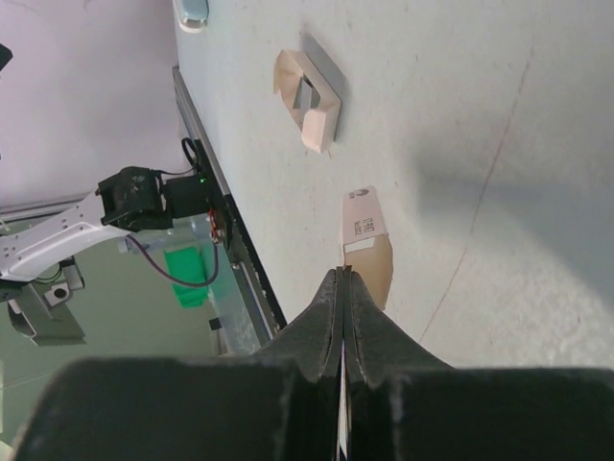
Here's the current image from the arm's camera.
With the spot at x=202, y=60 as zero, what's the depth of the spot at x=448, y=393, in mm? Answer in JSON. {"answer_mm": -521}
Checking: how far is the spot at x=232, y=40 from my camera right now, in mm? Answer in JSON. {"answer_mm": 404}
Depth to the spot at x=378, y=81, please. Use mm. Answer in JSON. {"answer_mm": 192}
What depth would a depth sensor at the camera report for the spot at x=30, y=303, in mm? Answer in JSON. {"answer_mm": 901}
